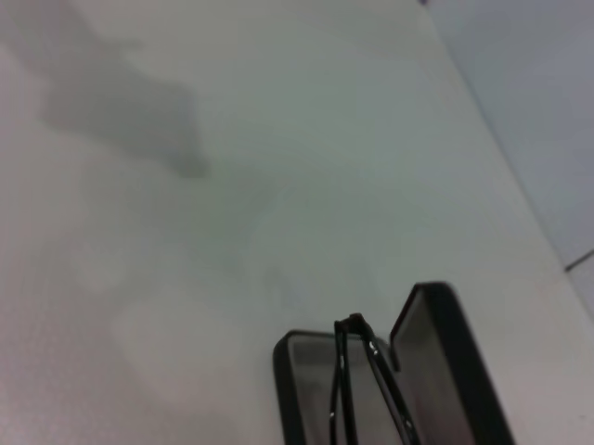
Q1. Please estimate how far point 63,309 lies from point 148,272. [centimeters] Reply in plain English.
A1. A string stretched from point 63,309 to point 148,272 would measure 4.6 centimetres.

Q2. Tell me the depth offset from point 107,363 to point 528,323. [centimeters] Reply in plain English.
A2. The range offset of point 528,323 beyond point 107,363 is 17.2 centimetres.

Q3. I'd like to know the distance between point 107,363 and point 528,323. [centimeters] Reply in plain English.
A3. The Euclidean distance from point 107,363 to point 528,323 measures 31.2 centimetres.

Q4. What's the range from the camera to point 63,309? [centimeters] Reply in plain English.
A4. Relative to the camera, point 63,309 sits at a depth of 26.3 centimetres.

